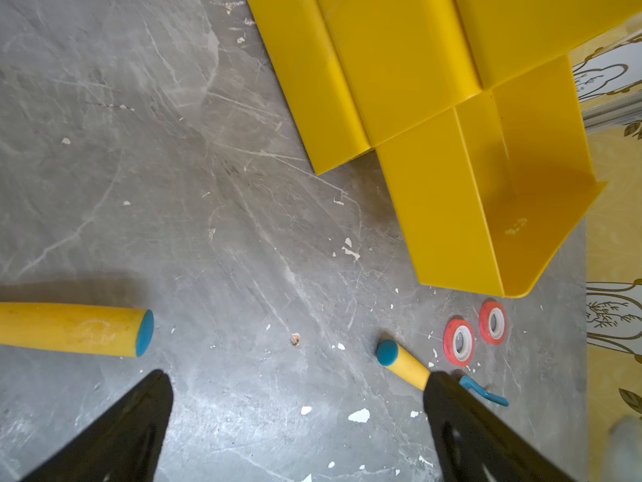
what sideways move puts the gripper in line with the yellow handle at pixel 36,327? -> left: 13.9 cm
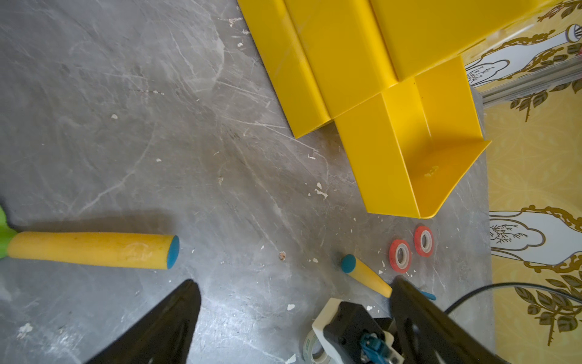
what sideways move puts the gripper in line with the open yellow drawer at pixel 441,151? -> right: 21.4 cm
